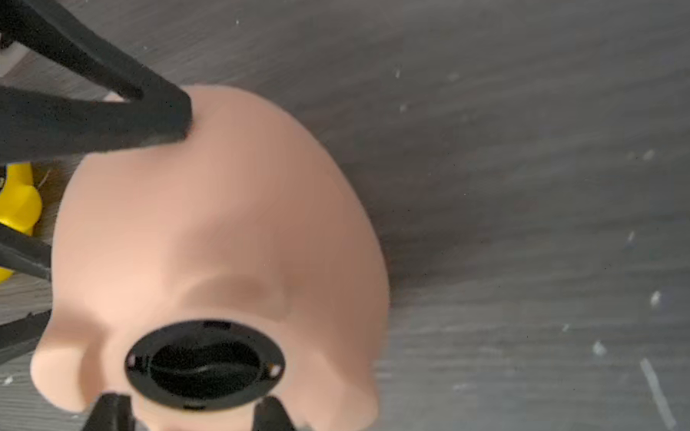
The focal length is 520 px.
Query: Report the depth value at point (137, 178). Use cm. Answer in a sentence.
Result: Measured from the camera, point (137, 178) is 13.0 cm away.
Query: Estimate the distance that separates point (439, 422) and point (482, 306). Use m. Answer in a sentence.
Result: The distance from point (439, 422) to point (482, 306) is 0.042 m.
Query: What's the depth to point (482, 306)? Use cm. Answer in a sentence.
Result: In camera coordinates, point (482, 306) has a depth of 21.0 cm.
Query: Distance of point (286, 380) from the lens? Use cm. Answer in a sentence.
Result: The distance between the lens and point (286, 380) is 15.2 cm.
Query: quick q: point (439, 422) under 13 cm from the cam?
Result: Nope
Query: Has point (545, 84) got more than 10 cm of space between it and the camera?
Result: Yep
